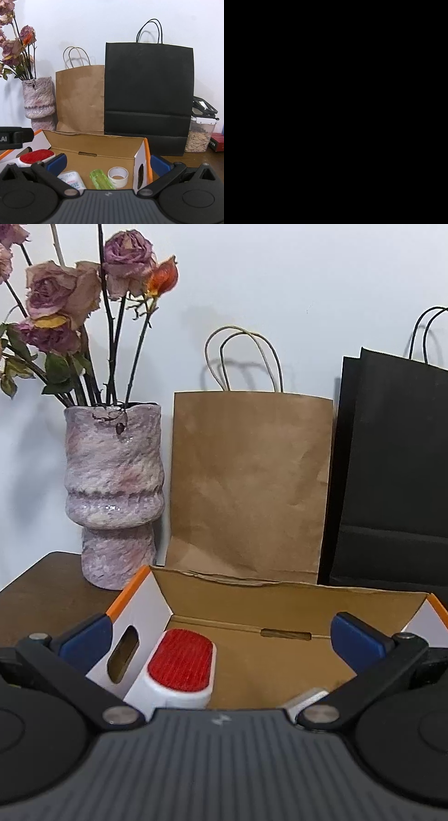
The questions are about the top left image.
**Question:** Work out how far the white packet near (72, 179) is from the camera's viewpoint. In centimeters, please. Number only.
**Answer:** 20.7

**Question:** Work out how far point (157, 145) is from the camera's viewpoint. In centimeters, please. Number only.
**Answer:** 35.5

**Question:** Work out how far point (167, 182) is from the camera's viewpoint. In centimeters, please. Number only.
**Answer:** 6.1

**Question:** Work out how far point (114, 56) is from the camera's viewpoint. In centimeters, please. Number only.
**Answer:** 33.3

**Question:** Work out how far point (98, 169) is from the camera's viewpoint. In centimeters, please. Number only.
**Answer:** 25.6

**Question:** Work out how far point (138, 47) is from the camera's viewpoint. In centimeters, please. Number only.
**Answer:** 31.6

